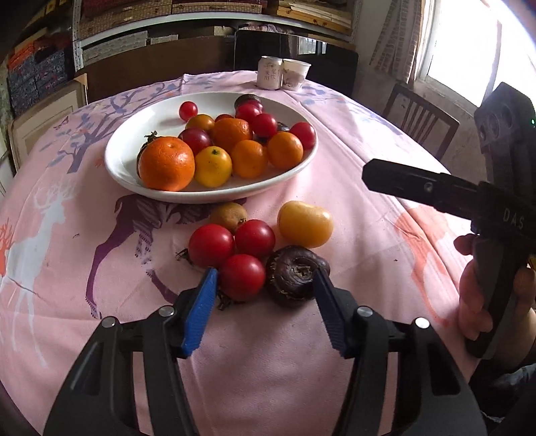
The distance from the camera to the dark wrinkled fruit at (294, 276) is 0.126 metres.
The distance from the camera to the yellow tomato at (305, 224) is 0.141 metres.
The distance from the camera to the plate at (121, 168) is 0.171 metres.
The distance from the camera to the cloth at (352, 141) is 0.302 metres.
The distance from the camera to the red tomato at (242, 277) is 0.119 metres.
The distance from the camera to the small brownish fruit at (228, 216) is 0.149 metres.
